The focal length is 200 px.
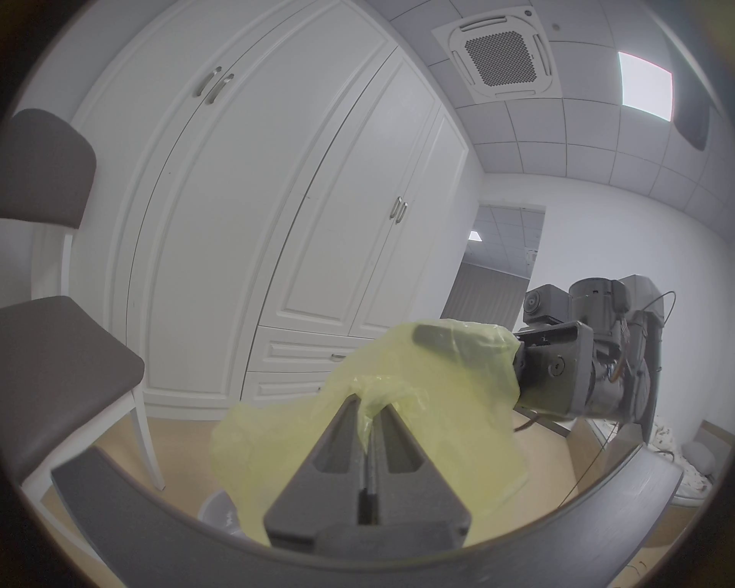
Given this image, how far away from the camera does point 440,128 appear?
0.834m

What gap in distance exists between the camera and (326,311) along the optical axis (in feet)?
2.485

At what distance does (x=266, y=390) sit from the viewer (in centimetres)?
68.0

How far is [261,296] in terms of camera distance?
1.894 feet

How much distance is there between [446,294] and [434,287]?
1.171ft

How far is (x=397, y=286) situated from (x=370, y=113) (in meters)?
0.771

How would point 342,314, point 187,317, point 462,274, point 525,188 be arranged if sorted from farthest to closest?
point 462,274 > point 525,188 > point 342,314 > point 187,317

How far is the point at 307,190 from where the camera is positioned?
0.562m

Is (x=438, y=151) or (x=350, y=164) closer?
(x=350, y=164)

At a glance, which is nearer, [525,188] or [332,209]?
[332,209]

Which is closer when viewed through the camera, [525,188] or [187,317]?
[187,317]

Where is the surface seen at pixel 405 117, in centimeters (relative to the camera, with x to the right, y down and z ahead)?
(16.7, -78.1, 68.2)

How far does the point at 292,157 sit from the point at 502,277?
23.133 ft

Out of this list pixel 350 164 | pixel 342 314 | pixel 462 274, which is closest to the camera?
pixel 350 164

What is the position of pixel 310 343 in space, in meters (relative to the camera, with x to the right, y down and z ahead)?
(-0.222, 0.192, 0.752)

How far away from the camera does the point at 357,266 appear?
789 mm

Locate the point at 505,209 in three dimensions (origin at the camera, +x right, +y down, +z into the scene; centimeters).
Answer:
(255.4, -157.6, 304.9)

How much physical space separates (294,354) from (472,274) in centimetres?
689.3

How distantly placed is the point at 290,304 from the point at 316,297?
9.9cm

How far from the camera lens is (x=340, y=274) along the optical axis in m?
0.746

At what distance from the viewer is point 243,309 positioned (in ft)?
1.801

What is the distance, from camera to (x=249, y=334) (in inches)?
22.96

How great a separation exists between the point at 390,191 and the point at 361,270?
0.356 m
